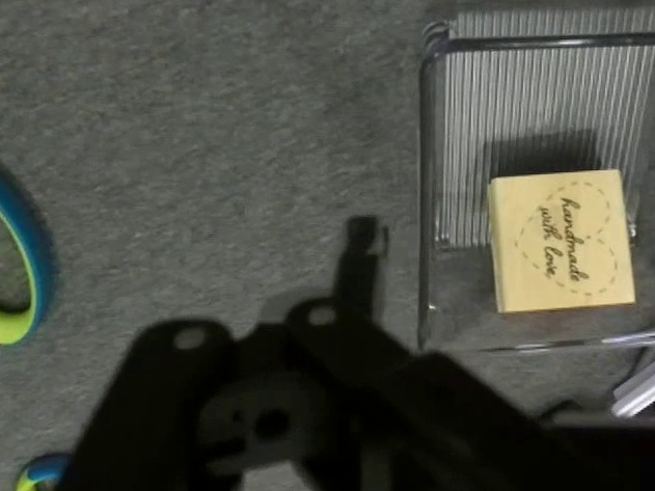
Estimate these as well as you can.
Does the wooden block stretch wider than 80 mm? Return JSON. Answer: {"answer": false}
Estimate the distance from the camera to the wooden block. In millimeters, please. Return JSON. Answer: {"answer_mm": 296}
